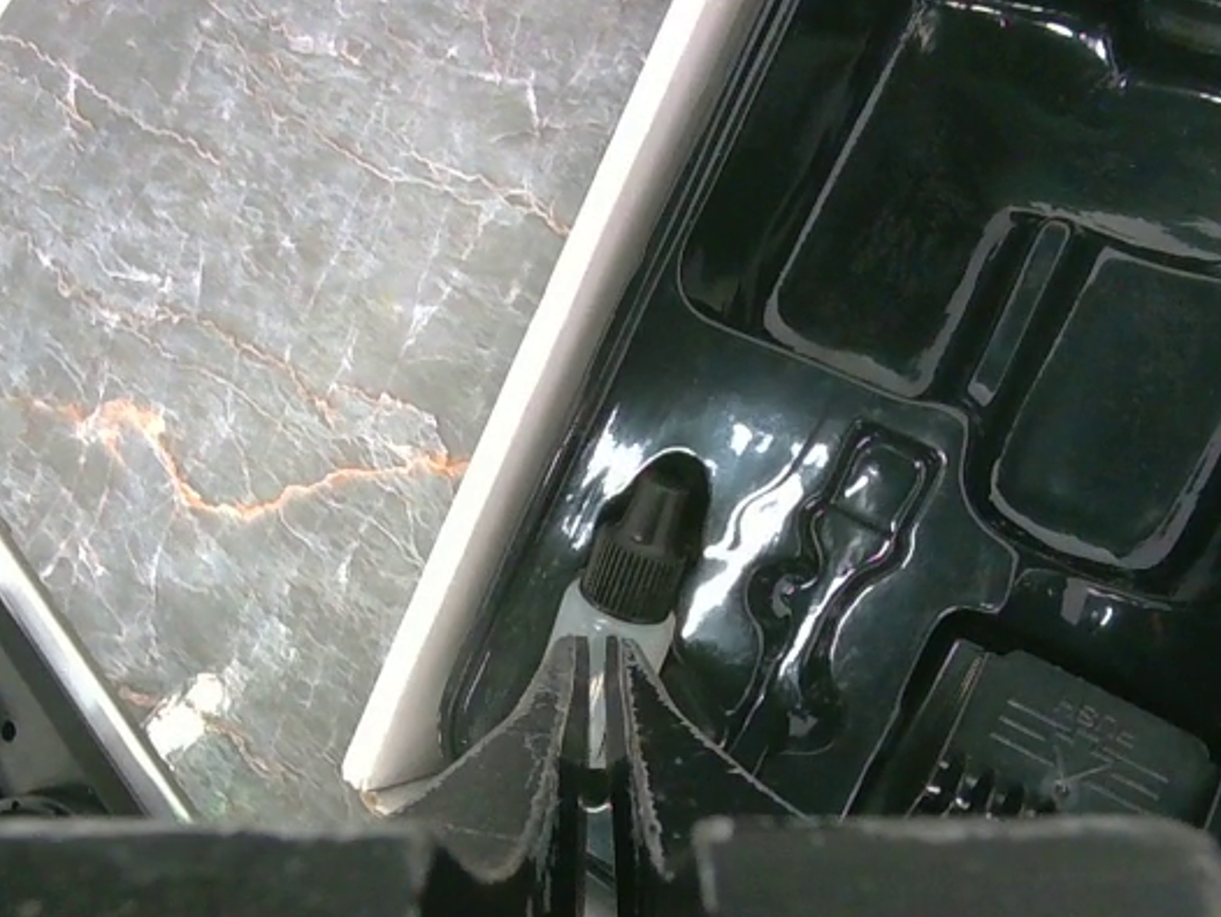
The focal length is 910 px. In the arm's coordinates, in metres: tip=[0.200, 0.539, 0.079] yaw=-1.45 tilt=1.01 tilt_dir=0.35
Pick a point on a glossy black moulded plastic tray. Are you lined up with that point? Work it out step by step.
Glossy black moulded plastic tray: pixel (1057, 474)
Where the gripper would land if lowered straight down: (615, 659)
Gap right in the image ~ 0.072 m
Gap up in the image ~ 0.030 m
Image right, in the arm's axes = (cos(yaw), sin(yaw)) = (cos(-1.45), sin(-1.45)) = (0.121, -0.993)
Image up, in the arm's axes = (-sin(yaw), cos(yaw)) = (0.993, 0.121)
Move = gap right * image right + gap up * image up = 0.072 * (0.121, -0.993) + 0.030 * (0.993, 0.121) = (0.039, -0.068) m
Target = tip + move = (0.200, 0.539) + (0.039, -0.068) = (0.239, 0.471) m
Length of the move = sqrt(0.039**2 + (-0.068)**2) = 0.078 m
Lined up (within 0.02 m)? 0.078 >= 0.02, so no
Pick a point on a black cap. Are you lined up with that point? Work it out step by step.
Black cap: pixel (632, 576)
Where the gripper would land if lowered straight down: (615, 659)
Gap right in the image ~ 0.003 m
Gap up in the image ~ 0.015 m
Image right, in the arm's axes = (cos(yaw), sin(yaw)) = (cos(-1.45), sin(-1.45)) = (0.121, -0.993)
Image up, in the arm's axes = (-sin(yaw), cos(yaw)) = (0.993, 0.121)
Move = gap right * image right + gap up * image up = 0.003 * (0.121, -0.993) + 0.015 * (0.993, 0.121) = (0.015, -0.001) m
Target = tip + move = (0.200, 0.539) + (0.015, -0.001) = (0.215, 0.538) m
Length of the move = sqrt(0.015**2 + (-0.001)**2) = 0.015 m
Lined up (within 0.02 m)? 0.015 < 0.02, so yes
